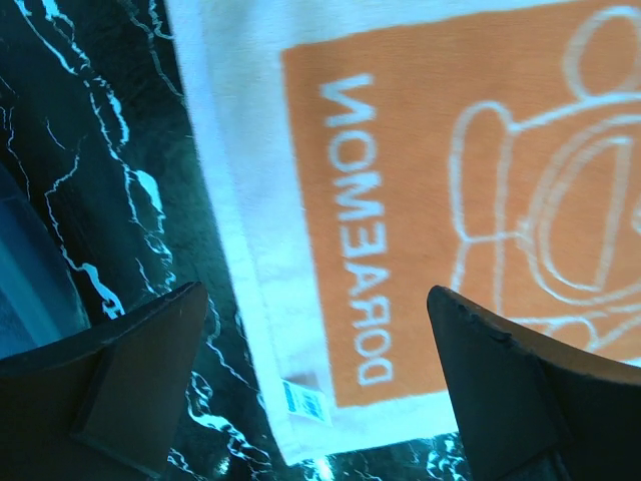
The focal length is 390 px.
Input: Distance, please: fingertips to the towel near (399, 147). Tell me briefly.
Output: The fingertips are 116 millimeters from the towel.
